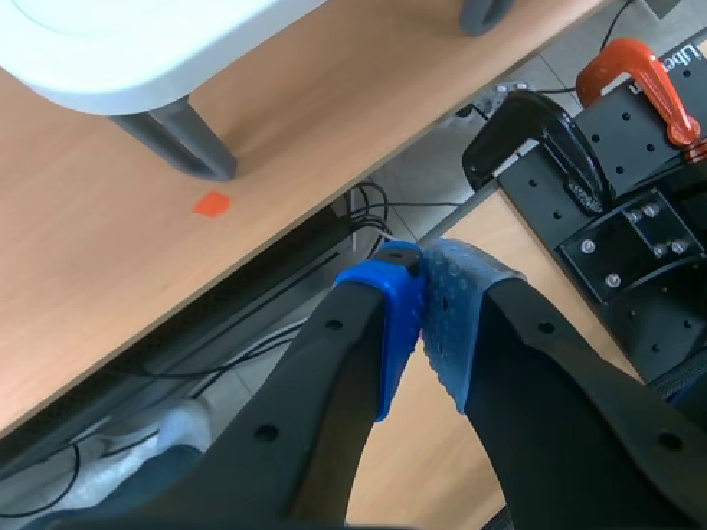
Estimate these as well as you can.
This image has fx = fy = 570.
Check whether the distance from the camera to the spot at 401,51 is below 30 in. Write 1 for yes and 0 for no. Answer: 1
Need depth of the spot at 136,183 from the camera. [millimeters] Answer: approx. 448 mm
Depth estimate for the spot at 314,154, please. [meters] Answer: approx. 0.448 m
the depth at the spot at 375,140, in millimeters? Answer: approx. 448 mm
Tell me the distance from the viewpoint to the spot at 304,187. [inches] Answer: approx. 17.6 in
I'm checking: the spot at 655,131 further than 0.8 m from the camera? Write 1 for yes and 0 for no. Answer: 0
